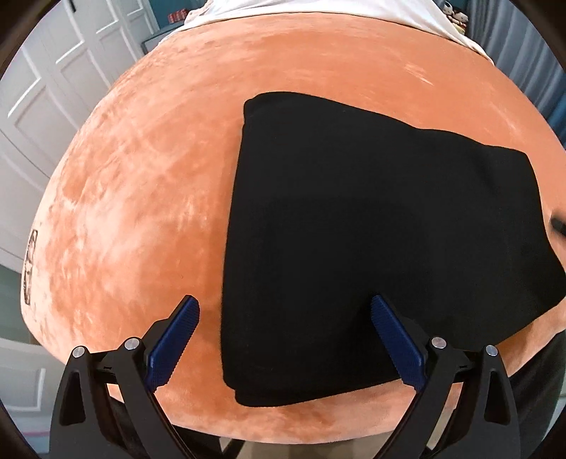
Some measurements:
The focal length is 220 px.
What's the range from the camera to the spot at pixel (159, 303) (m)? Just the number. 0.15
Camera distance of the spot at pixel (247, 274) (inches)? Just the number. 5
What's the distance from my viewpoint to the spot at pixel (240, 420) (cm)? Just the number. 12
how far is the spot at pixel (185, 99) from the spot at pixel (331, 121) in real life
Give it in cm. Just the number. 25
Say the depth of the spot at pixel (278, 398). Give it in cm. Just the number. 11
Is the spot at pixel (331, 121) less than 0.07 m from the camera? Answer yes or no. no
